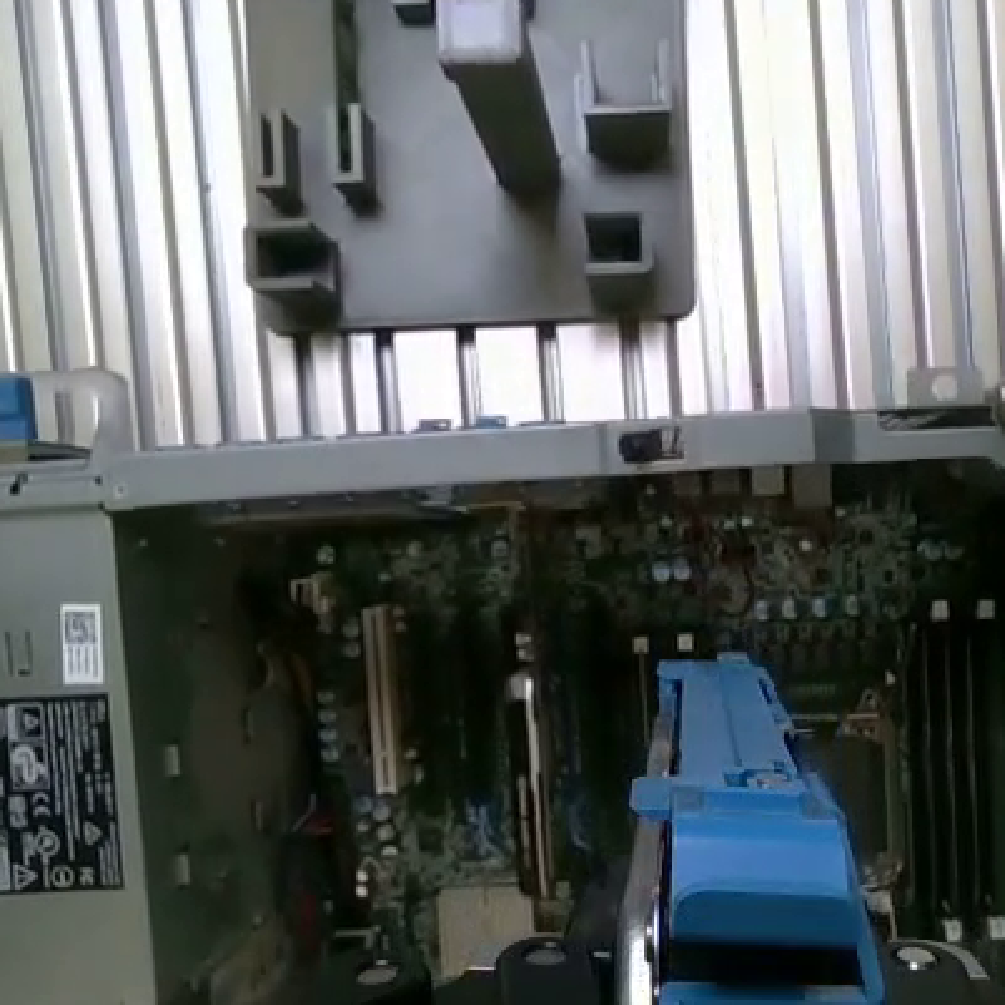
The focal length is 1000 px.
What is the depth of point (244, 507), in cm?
33.3
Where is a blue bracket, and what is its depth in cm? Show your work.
Position in the image: (773, 986)
Endpoints: (666, 913), (861, 896)
Span in pixels = √((861 − 666)² + (913 − 896)²) = 196 px
Physical span ≈ 2.1 cm
Depth = focal length × physical span / span in pixels = 1000 × 2.1 / 196 = 10.7 cm
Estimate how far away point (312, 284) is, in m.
0.43
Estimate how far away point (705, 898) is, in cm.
10.5
